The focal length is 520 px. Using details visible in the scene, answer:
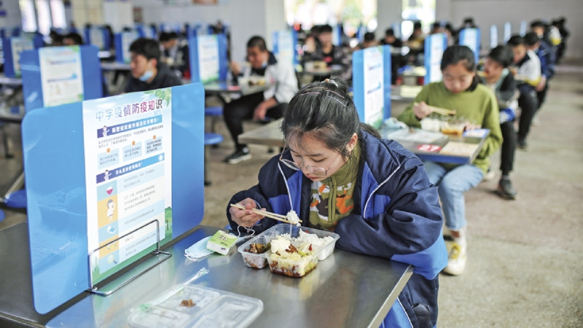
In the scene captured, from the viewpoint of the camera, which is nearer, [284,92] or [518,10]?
[284,92]

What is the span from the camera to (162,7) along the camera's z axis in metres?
20.1

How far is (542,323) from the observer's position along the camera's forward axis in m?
2.49

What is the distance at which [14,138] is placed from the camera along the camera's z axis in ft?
21.4

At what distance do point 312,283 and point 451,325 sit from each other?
1456 mm

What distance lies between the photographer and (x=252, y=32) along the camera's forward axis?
1056 cm

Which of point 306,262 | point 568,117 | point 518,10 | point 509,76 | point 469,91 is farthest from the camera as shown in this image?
point 518,10

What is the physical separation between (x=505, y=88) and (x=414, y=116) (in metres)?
2.04

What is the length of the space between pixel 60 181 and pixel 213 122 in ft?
15.5

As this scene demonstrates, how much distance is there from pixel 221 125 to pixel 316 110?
5978 millimetres

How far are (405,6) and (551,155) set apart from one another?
12852mm

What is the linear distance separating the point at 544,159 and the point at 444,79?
282 cm

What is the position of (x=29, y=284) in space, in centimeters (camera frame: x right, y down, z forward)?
(-65, 30, 129)

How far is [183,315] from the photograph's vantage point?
1.12 m

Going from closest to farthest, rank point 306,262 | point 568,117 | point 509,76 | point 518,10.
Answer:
point 306,262
point 509,76
point 568,117
point 518,10

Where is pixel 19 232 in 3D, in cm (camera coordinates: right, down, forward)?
(-83, 21, 160)

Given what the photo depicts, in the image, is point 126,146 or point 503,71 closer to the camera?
point 126,146

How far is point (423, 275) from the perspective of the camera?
1.53 metres

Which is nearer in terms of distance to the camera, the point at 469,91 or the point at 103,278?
the point at 103,278

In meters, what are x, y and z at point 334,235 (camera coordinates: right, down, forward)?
(0.12, 0.20, 1.47)

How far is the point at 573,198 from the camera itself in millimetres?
4250

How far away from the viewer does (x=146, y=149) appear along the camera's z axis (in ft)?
4.30

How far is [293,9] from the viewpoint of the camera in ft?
66.2
